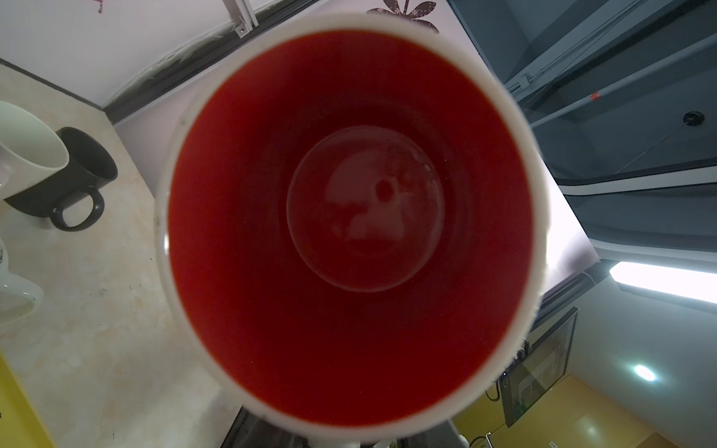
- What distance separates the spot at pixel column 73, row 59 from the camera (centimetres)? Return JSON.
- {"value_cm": 53.7}
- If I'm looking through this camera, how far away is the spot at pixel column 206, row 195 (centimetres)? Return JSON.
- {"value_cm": 7.2}
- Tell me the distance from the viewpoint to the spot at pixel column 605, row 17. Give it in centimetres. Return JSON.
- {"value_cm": 186.0}
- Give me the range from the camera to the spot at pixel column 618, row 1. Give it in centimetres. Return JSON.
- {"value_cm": 176.8}
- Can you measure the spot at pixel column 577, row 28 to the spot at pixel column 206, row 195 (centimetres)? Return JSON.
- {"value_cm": 291.2}
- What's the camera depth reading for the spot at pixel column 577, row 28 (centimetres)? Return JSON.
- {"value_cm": 203.2}
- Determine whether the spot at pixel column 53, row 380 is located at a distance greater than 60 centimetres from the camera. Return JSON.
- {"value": false}
